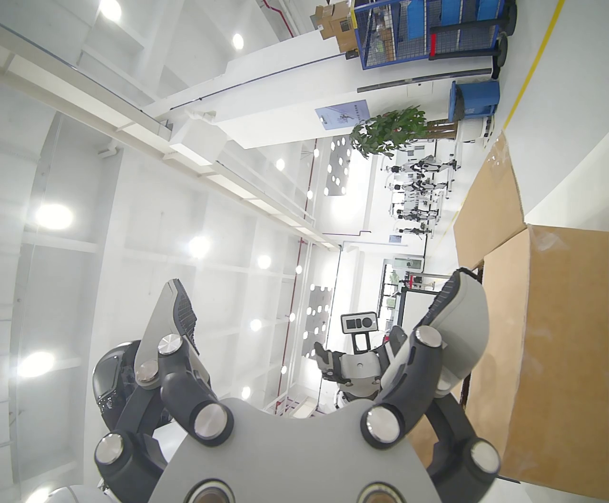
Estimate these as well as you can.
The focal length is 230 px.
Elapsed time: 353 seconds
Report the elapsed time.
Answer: 353 seconds
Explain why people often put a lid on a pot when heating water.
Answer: A lid keeps heat and steam in, so the water boils sooner.
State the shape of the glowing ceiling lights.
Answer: Round
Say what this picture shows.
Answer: It shows a robot gripper's view, turned sideways, of a bright white hall with cardboard, a plant and other robotic equipment.
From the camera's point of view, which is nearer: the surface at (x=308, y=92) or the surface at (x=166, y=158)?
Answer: the surface at (x=308, y=92)
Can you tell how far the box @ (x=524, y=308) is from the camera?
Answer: approx. 0.2 metres
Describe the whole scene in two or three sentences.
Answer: The view is turned on its side and shows a large, bright white indoor space with many round ceiling lights. Grey and black gripper fingers fill the foreground, with brown cardboard on the right and another robotic device beyond the fingers. Farther back are a green leafy plant, a blue cart and a row of robot-like figures.
